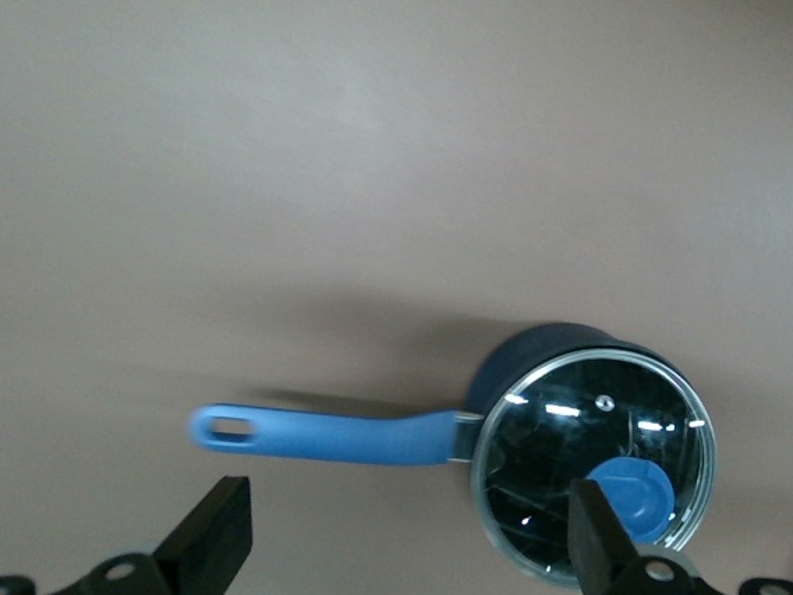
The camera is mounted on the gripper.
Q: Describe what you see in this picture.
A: A dark saucepan with a blue handle and a glass lid sits on a plain greyish surface, with black gripper fingers at the bottom of the view.
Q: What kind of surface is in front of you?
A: It is a plain, smooth, greyish-beige surface.
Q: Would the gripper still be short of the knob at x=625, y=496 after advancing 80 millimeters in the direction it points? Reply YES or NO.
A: YES.
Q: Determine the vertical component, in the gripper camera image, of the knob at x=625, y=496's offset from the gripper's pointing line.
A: 77 millimeters down.
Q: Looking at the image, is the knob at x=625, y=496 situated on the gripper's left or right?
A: Right.
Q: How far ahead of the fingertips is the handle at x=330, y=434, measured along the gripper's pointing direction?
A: 174 millimeters.
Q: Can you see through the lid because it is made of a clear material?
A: Yes, the lid has a clear, see-through panel.
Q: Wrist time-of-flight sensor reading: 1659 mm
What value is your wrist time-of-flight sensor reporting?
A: 1659 mm
